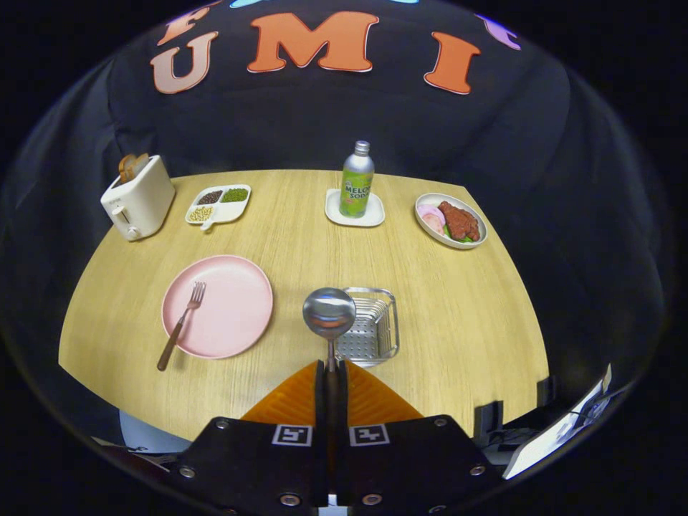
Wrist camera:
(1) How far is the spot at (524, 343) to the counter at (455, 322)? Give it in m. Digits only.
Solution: 0.182
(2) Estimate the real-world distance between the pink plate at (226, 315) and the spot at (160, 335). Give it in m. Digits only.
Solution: 0.136
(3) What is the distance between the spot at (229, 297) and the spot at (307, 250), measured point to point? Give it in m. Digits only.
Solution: 0.179
